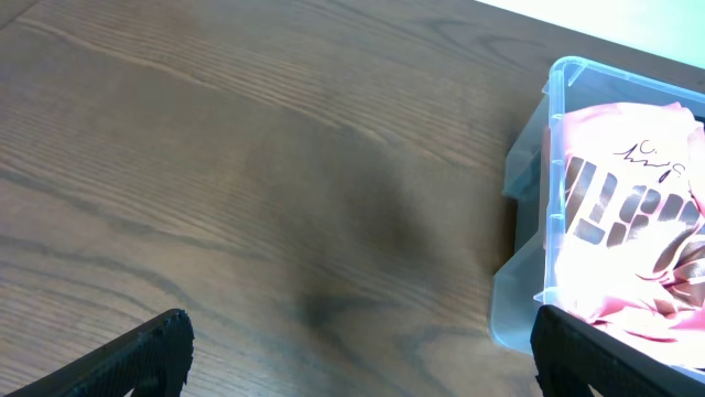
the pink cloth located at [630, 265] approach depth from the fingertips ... 12.3 centimetres.
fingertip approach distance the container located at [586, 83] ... 32.0 centimetres.
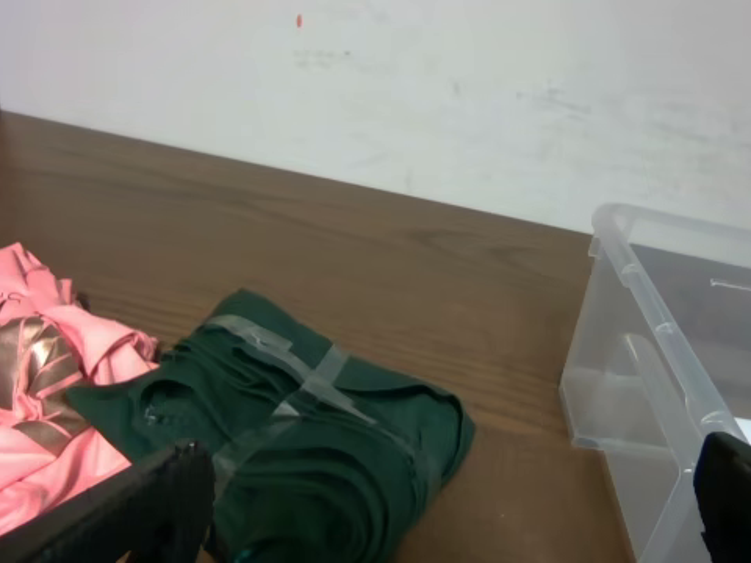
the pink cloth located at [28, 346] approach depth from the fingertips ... 13.9 centimetres.
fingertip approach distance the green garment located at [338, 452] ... 9.1 centimetres.
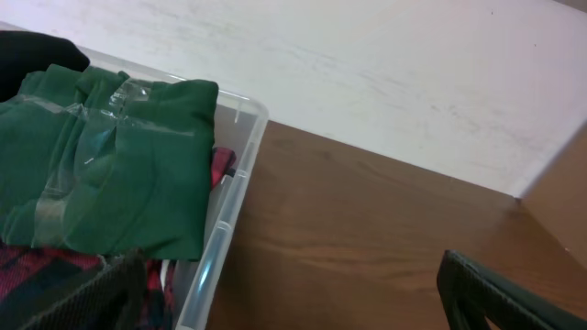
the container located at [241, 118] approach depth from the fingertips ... 22.7 centimetres.
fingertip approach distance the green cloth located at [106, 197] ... 4.7 centimetres.
